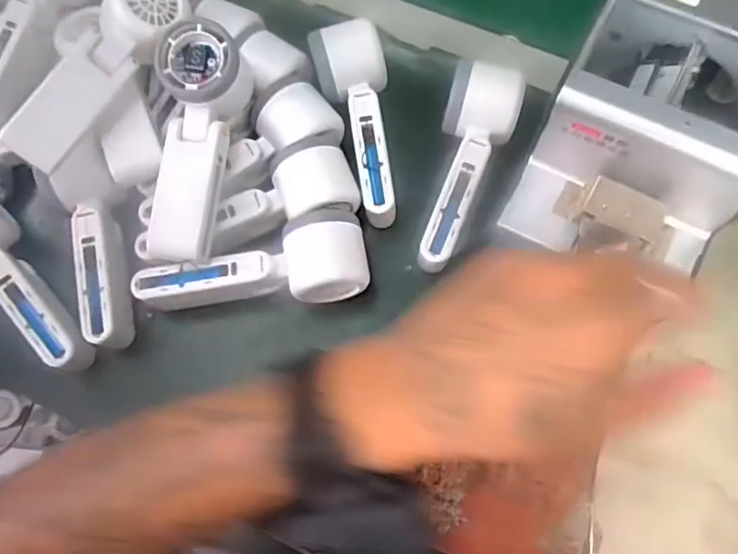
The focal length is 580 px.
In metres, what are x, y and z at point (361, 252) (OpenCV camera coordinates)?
(-0.005, -0.018, 0.419)

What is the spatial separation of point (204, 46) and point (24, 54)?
15.0 centimetres

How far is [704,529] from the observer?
37.2cm

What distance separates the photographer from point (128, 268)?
0.431 m

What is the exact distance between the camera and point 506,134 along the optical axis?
1.423 ft

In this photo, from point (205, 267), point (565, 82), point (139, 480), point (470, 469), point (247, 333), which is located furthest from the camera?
point (247, 333)

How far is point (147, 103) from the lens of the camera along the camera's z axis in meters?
0.437

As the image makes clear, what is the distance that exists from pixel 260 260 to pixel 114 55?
177mm

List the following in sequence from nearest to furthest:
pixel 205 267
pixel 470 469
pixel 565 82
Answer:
pixel 565 82
pixel 470 469
pixel 205 267

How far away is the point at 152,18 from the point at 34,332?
0.232 meters

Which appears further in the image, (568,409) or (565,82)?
(565,82)

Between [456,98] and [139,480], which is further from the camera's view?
[456,98]

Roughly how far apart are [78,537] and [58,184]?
250mm

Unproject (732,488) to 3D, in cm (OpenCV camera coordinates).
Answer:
(23.9, 13.9, 37.8)

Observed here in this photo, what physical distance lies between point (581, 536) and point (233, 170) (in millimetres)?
333

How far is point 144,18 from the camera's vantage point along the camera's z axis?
1.317 ft

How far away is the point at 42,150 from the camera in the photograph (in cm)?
38.6

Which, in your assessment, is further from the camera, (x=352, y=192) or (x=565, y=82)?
(x=352, y=192)

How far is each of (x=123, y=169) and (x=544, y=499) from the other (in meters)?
0.358

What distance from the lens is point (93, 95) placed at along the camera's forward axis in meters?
0.402

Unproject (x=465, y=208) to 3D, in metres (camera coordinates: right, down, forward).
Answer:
(0.069, -0.049, 0.414)

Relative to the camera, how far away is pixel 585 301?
0.738 ft

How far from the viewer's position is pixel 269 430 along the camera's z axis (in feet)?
0.851
